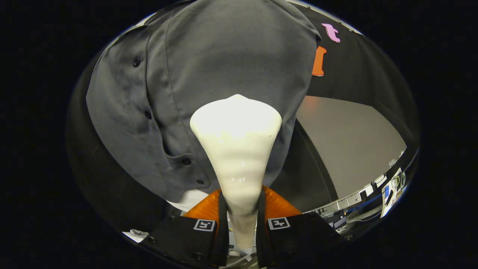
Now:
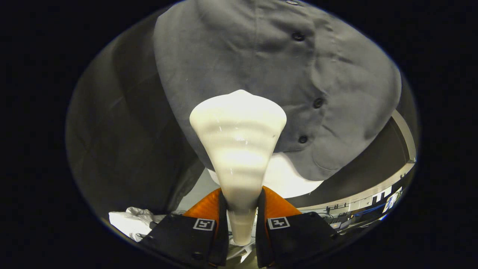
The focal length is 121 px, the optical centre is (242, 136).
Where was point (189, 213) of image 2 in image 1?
on the gripper
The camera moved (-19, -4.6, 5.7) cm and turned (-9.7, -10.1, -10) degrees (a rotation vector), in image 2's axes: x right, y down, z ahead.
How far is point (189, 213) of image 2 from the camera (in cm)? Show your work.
Match in image 1: it moves with the camera, so can't triangulate
Depth ~ 7.7 cm
